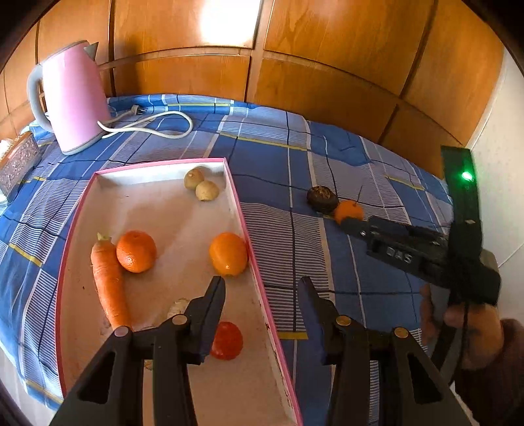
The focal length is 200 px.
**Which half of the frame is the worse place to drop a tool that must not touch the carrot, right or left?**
Left

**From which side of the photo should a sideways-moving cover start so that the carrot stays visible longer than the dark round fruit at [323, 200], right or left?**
Right

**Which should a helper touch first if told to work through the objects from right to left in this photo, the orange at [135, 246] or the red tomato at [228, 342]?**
The red tomato

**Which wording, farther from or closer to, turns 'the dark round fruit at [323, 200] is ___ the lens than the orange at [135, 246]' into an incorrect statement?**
Closer to

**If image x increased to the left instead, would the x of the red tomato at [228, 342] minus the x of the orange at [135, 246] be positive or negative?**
Negative

